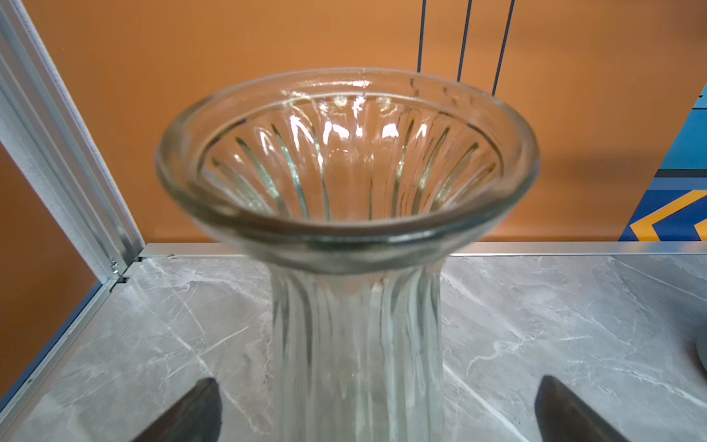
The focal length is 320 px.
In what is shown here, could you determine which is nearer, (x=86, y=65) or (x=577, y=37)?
(x=577, y=37)

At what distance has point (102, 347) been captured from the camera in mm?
291

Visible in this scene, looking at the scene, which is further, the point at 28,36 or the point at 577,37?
the point at 28,36

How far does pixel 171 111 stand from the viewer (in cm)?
31.9

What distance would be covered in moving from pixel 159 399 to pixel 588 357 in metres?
0.341

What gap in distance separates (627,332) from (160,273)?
454 millimetres

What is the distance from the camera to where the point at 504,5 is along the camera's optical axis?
251mm

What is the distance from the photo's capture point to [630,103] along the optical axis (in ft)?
0.952

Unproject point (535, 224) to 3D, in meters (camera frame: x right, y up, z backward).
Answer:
(0.227, -0.004, -0.381)

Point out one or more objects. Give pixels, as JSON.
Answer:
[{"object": "upright glass vase", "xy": [354, 328]}]

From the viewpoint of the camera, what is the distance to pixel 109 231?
380 mm

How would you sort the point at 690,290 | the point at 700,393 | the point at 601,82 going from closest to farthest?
the point at 700,393, the point at 601,82, the point at 690,290

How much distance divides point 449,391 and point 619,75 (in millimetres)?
306

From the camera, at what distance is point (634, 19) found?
0.819ft

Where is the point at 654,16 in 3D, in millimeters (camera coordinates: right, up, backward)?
(256, 162, -247)

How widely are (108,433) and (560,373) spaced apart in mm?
335

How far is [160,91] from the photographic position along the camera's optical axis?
309 mm

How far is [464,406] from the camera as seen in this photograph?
0.775 ft
